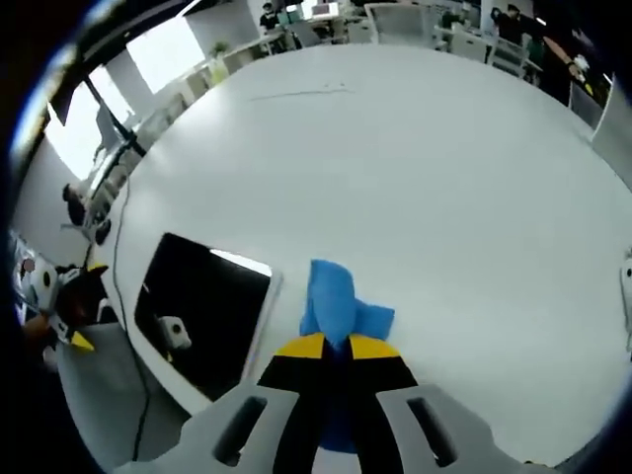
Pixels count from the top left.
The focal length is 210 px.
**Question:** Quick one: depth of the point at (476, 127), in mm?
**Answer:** From where the picture was taken, the point at (476, 127) is about 237 mm away.

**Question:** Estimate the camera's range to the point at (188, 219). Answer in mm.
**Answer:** The point at (188, 219) appears at a camera distance of 260 mm.

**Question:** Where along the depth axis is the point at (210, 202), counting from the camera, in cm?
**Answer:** The range from the camera to the point at (210, 202) is 26 cm.

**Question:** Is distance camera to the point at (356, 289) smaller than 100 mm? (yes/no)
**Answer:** no

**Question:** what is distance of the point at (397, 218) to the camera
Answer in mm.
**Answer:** The point at (397, 218) has a depth from the camera of 195 mm.

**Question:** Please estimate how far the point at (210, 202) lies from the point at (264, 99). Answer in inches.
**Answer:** The point at (210, 202) and the point at (264, 99) are 13 in apart.

